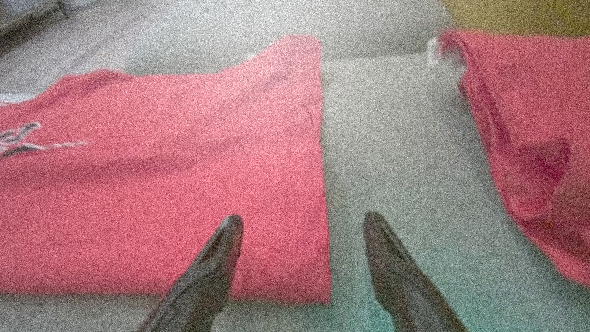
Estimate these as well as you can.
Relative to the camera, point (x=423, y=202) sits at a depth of 13.3 centimetres.
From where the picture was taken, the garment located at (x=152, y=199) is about 14.3 centimetres away.
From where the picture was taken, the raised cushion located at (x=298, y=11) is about 48.3 centimetres away.
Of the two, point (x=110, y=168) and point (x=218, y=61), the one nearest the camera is point (x=110, y=168).
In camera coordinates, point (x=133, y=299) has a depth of 11.2 centimetres.
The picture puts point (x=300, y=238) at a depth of 11.0 centimetres.
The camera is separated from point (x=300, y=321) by 9.9 centimetres.
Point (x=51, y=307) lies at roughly 11.2 centimetres from the camera.
